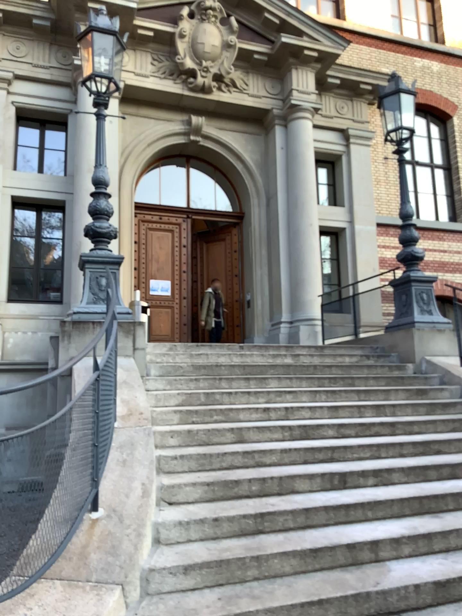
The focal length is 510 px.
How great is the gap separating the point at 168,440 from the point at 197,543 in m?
1.11

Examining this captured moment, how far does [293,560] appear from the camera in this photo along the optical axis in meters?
2.87

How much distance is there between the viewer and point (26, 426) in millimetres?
2305

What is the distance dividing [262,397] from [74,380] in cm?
260

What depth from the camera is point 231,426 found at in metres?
4.27

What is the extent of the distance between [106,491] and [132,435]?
74 cm

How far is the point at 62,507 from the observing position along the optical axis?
97.0 inches

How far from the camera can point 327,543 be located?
2.98 meters

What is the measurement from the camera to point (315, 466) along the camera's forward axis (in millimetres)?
3809

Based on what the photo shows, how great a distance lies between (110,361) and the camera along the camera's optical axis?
3373 millimetres

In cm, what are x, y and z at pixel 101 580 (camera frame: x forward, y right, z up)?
(236, -60, -129)

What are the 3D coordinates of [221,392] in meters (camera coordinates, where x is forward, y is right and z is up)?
(4.95, -0.08, -0.88)

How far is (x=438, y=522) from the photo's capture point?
322 centimetres

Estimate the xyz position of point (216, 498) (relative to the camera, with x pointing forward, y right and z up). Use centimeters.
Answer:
(333, -9, -129)

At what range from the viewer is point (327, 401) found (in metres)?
4.97

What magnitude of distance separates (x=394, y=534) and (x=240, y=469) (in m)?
1.10
